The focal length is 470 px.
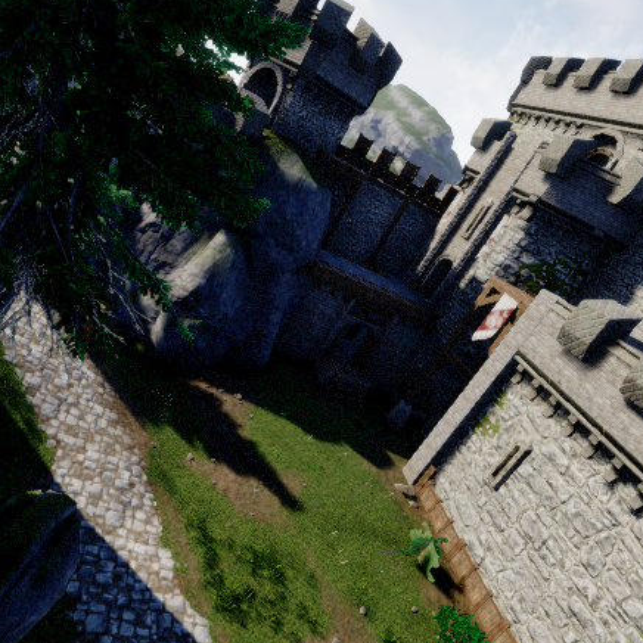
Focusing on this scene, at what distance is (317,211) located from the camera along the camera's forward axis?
24.6 m

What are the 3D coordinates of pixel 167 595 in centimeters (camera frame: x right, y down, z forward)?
(-421, 727, 1319)

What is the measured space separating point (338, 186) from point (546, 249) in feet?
41.9

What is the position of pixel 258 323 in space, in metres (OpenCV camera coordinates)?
(-3.29, 0.00, 24.10)

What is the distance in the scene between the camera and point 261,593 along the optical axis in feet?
48.7

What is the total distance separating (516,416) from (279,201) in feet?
47.3

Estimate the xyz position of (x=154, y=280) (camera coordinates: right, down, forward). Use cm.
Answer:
(-206, -51, 559)

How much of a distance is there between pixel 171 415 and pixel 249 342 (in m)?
6.32

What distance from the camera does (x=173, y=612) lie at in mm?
12919

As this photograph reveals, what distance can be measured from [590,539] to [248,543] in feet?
36.1

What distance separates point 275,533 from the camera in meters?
17.0

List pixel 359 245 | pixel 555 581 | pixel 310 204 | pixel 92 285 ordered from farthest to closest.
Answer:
pixel 359 245 → pixel 310 204 → pixel 555 581 → pixel 92 285

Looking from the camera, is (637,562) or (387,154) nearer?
(637,562)

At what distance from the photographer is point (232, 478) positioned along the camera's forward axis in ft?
58.7

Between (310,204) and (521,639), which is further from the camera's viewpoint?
(310,204)

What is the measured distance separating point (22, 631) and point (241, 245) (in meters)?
17.7

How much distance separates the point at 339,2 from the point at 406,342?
1888 cm

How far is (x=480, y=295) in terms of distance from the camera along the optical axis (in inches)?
981

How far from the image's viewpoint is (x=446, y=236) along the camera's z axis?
101 ft

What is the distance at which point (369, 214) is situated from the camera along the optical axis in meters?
32.1

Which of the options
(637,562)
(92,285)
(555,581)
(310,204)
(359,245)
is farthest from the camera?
(359,245)

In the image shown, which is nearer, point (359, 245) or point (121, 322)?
point (121, 322)

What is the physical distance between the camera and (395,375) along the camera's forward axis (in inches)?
1206
